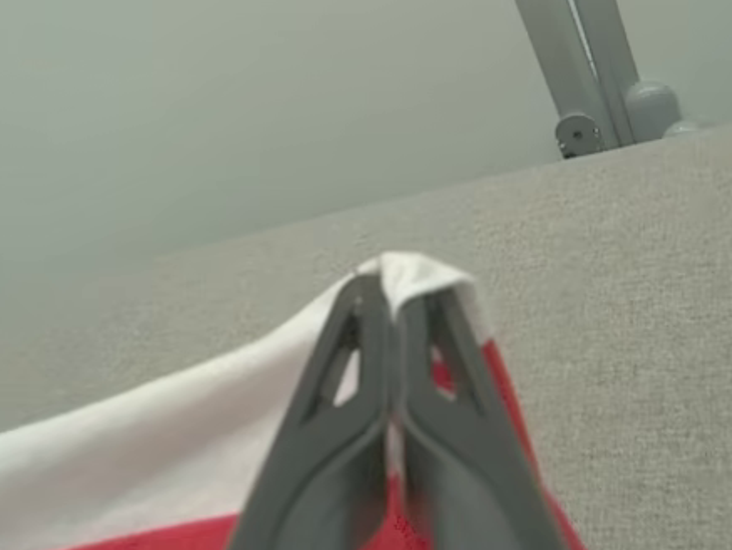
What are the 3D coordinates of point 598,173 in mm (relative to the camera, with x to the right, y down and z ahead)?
(101, -44, 357)

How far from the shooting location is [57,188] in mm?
866

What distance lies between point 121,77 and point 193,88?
0.072 m

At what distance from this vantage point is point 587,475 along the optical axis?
0.778 feet

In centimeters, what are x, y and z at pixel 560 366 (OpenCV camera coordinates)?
(6.4, 3.0, 27.4)

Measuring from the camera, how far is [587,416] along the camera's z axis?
0.828 feet

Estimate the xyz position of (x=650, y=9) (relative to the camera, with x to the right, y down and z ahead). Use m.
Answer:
(0.202, -0.189, 0.573)

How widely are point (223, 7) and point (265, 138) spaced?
129 millimetres

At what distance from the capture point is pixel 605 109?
641 millimetres

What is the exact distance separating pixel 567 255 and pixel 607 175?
2.21 inches

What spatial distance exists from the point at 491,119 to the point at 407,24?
0.351ft

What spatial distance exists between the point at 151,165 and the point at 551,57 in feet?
1.328

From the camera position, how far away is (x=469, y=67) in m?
0.640

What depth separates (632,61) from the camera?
0.606 meters

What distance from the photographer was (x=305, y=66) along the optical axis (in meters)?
0.675

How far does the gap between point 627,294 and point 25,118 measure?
0.694m

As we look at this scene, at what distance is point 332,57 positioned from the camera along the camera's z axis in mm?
663

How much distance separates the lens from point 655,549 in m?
0.212
